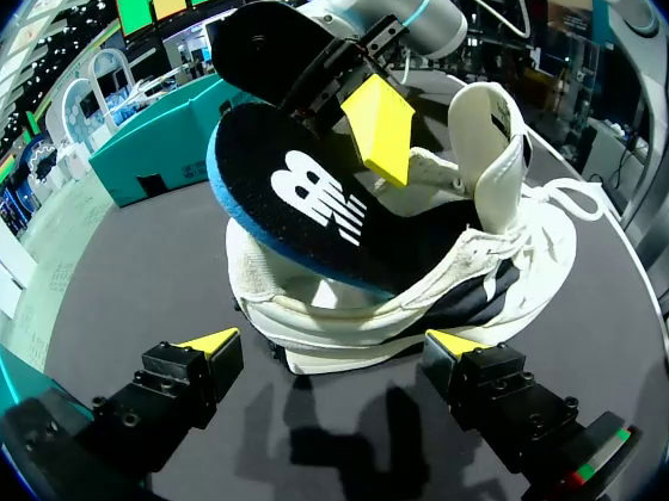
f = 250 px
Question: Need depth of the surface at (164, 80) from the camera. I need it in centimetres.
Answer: approx. 377.3 cm

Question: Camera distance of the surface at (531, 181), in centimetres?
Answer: approx. 27.8 cm

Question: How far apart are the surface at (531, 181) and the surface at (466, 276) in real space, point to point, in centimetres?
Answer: approx. 29.9 cm

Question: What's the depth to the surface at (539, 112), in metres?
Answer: approx. 2.015 m

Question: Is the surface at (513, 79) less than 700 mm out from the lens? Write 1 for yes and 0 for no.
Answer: 0

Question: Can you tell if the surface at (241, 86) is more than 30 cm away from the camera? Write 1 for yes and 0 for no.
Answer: 0

